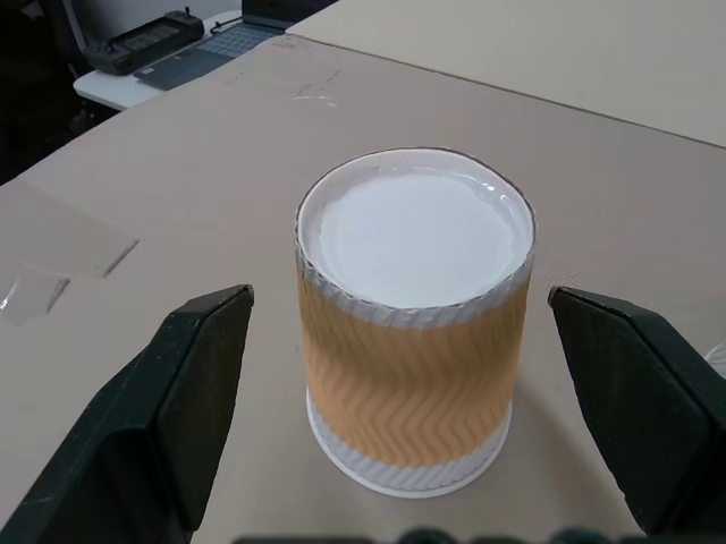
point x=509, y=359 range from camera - 118 millimetres
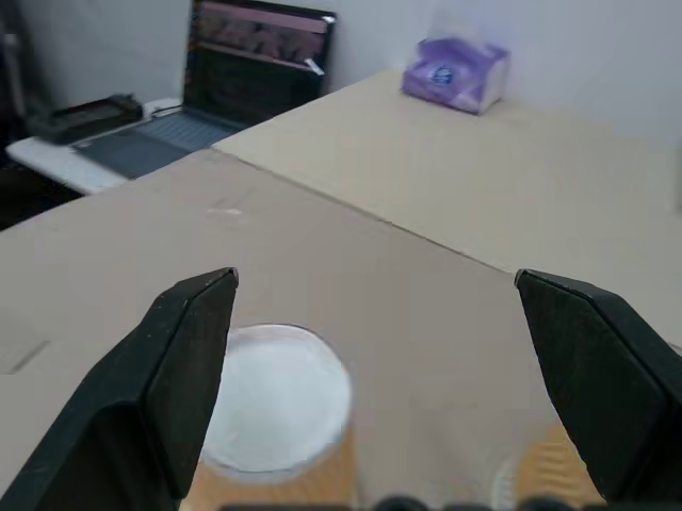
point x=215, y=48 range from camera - 865 millimetres
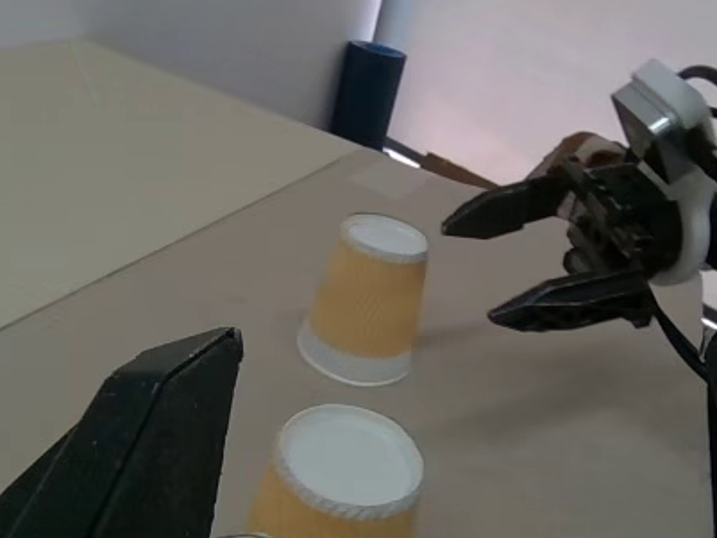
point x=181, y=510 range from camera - 78 millimetres
